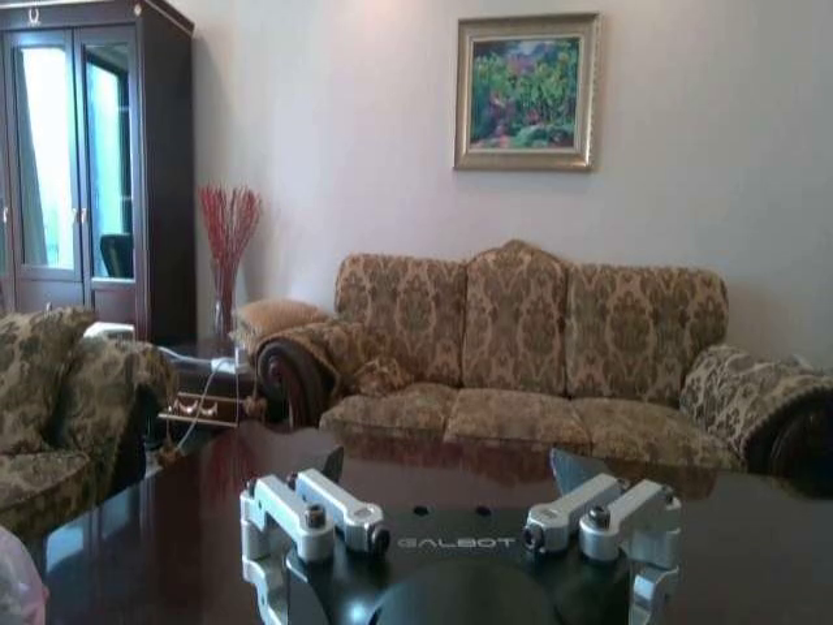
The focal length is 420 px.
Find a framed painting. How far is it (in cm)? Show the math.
Position in the image: (527, 70)
Opposite edges: (458, 89), (594, 93)
Span in pixels = √((594 - 458)² + (93 - 89)²) = 136 px
Physical span ≈ 78.1 cm
Distance from the camera = focal length · physical span / span in pixels = 420 · 78.1 / 136 = 241.2 cm
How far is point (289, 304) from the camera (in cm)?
253.5
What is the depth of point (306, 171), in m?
2.778
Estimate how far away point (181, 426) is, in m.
2.156
